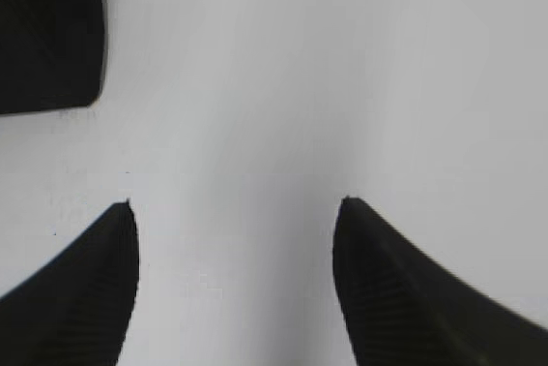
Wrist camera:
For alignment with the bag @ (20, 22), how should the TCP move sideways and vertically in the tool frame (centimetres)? left 13.8 centimetres, up 1.4 centimetres
